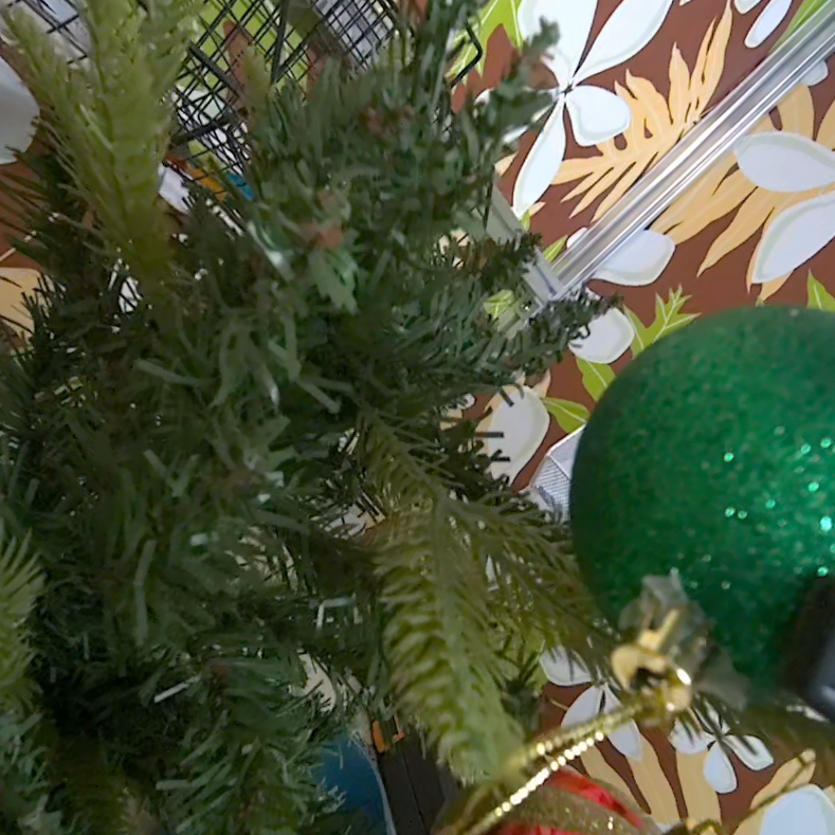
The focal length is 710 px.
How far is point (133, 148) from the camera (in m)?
0.142
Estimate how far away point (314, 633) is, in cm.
20.1
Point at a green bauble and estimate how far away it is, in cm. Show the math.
Location: (776, 456)
Opposite edges: (658, 344), (826, 573)
Size in the image = √((826 - 658)² + (573 - 344)²) = 284 px
True size ≈ 3.7 cm
Depth = focal length × true size / size in the image = 710 × 3.7 / 284 = 9.2 cm
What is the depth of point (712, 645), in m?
0.095
